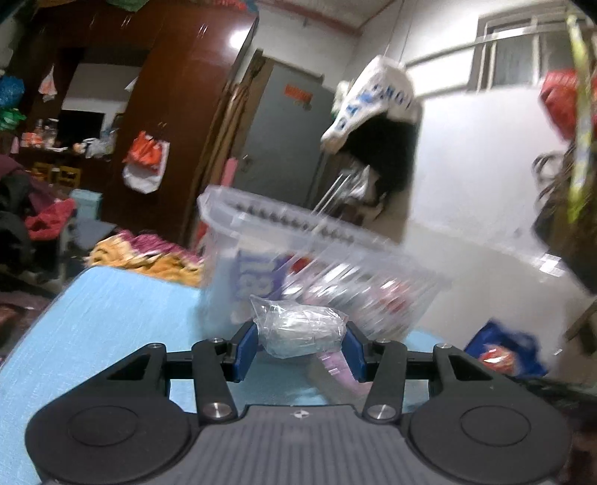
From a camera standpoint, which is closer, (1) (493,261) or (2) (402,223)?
(1) (493,261)

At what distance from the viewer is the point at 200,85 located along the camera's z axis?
5.893ft

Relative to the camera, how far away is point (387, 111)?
1.162m

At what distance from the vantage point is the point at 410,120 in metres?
1.235

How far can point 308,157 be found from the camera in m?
2.556

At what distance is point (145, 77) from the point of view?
163.3cm

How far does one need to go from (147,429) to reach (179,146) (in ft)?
7.596

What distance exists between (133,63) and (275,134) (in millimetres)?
1679

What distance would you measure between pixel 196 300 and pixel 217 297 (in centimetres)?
10.6

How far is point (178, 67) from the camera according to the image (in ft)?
5.515

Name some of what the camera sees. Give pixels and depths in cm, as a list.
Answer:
- basket [336, 261]: 21.1 cm

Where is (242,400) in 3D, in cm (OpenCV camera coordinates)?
(-4.3, 10.4, 19.5)

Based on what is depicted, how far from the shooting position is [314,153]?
100.69 inches

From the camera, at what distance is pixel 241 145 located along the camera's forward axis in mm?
2357

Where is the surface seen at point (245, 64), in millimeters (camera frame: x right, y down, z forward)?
(-532, -2007, 2220)

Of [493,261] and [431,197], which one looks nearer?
[493,261]

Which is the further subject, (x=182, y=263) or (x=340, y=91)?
(x=340, y=91)

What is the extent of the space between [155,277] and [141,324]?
0.749m
